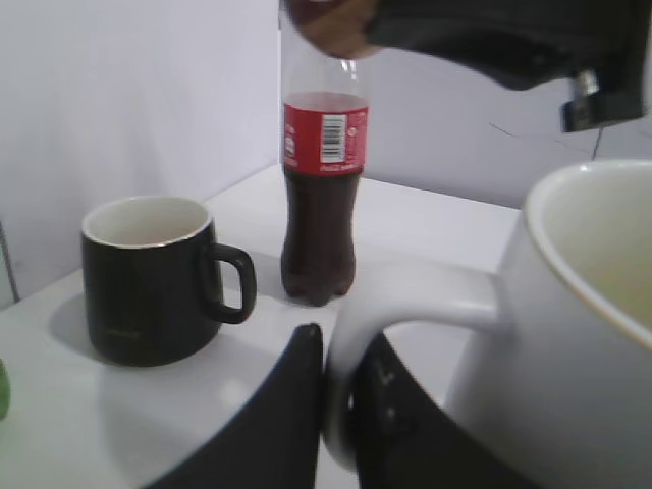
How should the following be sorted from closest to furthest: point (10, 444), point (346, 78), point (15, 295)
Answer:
point (10, 444), point (346, 78), point (15, 295)

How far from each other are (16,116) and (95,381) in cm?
19.4

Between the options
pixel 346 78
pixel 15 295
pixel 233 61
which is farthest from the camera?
pixel 233 61

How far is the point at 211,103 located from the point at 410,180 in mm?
286

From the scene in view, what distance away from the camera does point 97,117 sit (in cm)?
42.1

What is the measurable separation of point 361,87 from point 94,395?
0.862 feet

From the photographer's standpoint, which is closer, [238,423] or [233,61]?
[238,423]

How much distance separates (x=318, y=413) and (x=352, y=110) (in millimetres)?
274

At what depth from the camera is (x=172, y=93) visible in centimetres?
50.0

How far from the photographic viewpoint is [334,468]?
265 mm

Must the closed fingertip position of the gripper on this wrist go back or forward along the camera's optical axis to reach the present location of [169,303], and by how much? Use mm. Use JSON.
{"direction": "forward", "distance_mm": 195}

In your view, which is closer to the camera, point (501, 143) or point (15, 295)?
point (15, 295)

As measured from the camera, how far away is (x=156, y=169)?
49.8 cm

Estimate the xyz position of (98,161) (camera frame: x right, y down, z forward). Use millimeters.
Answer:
(-195, -55, 431)

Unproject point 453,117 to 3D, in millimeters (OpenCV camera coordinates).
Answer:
(161, -138, 636)

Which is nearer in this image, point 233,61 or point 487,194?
point 233,61

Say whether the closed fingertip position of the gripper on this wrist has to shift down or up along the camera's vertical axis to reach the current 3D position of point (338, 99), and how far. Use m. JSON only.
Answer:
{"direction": "up", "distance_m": 0.119}

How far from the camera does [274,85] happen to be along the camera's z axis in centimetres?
68.2

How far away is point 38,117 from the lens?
37.2cm

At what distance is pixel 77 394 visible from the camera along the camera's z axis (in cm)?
30.5

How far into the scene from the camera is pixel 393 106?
2.174ft

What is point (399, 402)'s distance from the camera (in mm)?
83

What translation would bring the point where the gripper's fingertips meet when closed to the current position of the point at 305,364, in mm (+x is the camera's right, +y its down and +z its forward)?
(-6, -5, -25)

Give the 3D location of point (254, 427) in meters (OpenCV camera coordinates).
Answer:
(-0.011, 0.030, 0.076)

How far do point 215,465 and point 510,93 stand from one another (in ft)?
2.007

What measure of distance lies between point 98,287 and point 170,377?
72 millimetres

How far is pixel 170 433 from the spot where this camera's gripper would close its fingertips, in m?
0.202
